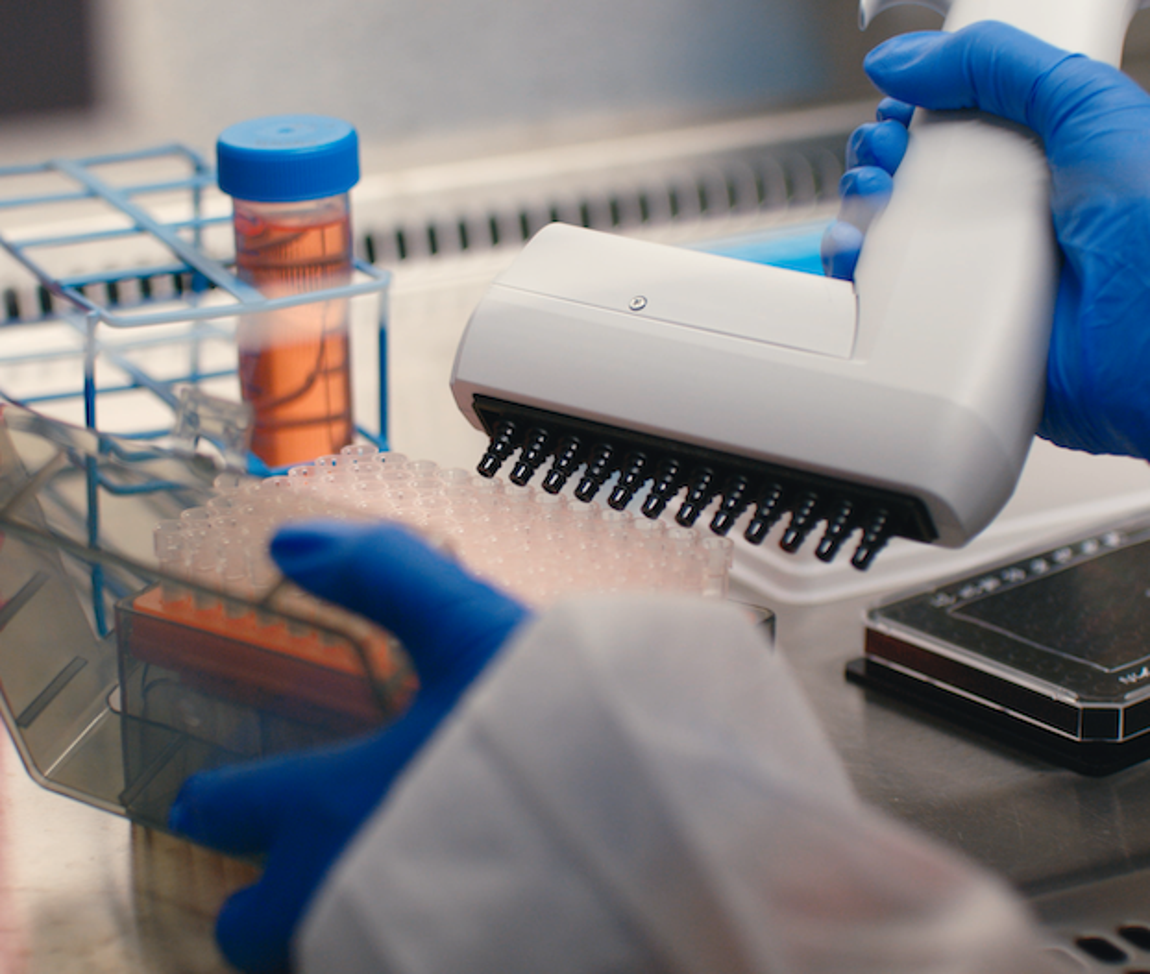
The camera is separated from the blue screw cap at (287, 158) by 48 cm.
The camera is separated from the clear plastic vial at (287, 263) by 51 cm.
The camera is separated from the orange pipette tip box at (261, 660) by 36 cm.
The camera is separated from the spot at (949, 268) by 41 cm.
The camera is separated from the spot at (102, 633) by 40 cm.
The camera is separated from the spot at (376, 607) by 34 cm.
